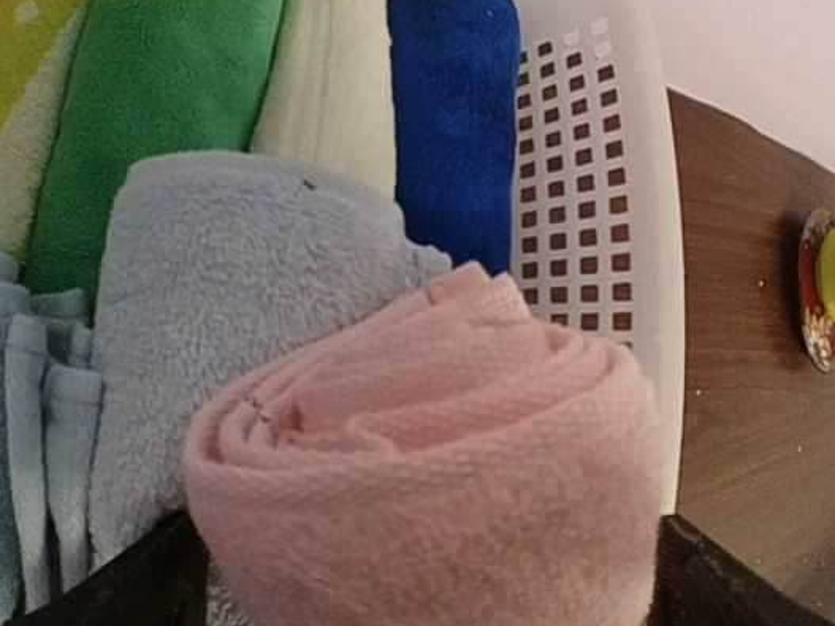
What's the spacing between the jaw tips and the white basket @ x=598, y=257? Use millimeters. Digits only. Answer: 128
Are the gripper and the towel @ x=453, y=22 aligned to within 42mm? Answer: no
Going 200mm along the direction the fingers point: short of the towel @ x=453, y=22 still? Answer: no
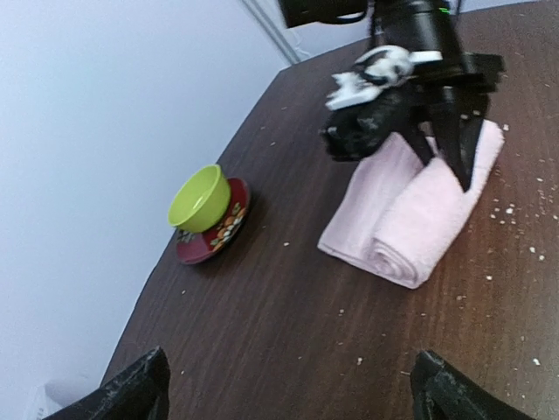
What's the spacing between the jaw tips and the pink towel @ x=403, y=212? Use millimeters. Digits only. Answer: 137
